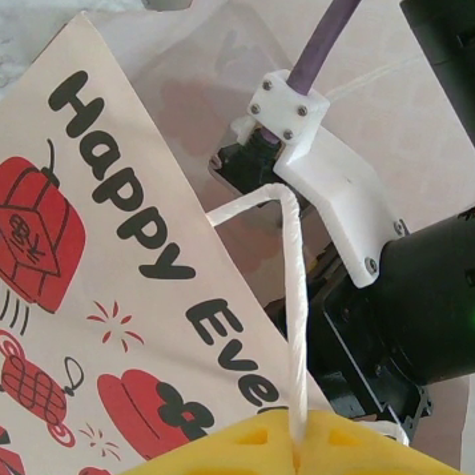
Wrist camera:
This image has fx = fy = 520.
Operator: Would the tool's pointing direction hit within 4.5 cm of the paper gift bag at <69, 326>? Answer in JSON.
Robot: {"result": false}
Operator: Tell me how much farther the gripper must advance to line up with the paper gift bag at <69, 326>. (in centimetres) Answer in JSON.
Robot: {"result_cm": 9.2}
